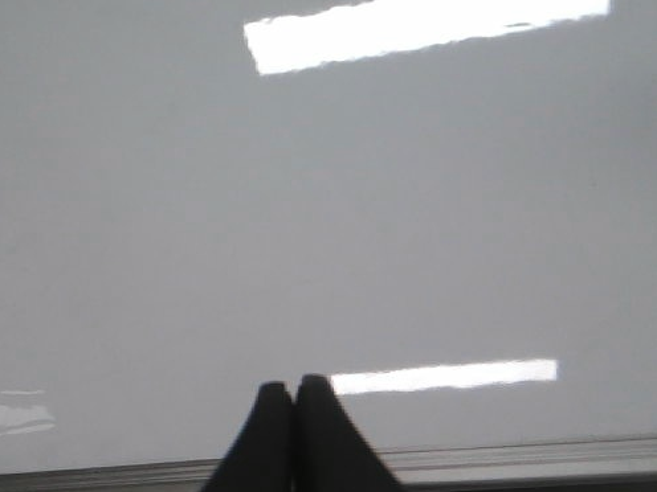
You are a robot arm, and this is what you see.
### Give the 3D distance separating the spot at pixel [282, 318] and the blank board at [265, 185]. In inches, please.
Around 2.9 inches

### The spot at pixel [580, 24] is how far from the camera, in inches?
Around 13.9 inches

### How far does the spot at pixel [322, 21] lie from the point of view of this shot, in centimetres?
Around 37.3 centimetres

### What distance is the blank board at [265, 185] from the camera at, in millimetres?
Around 356 millimetres

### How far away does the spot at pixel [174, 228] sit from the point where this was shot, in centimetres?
Around 35.8 centimetres

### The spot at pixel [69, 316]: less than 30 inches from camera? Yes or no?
Yes

